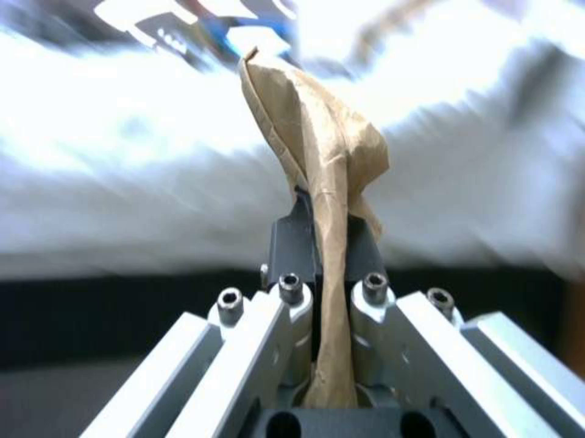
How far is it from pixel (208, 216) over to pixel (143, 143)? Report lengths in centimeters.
12.2
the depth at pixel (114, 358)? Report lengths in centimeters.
46.6
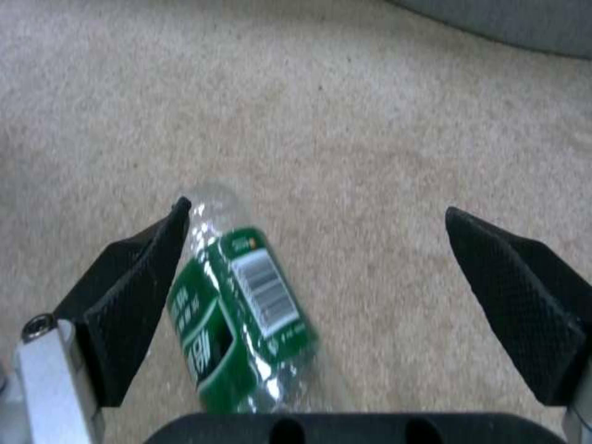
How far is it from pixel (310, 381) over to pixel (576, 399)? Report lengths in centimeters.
8.6
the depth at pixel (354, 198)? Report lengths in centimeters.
24.1
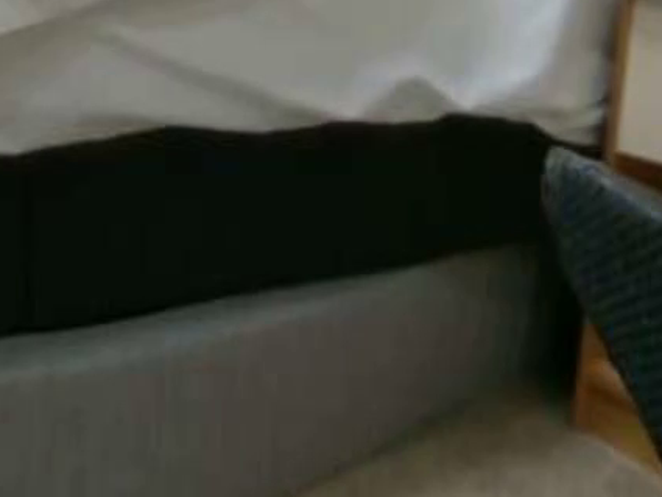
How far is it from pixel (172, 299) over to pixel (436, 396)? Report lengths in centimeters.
39.2
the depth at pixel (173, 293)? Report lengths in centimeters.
69.4
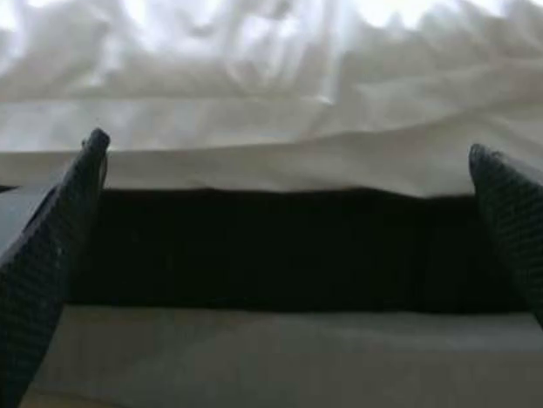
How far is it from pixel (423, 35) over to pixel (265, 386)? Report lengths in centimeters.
37.9
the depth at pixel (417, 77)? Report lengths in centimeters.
45.1
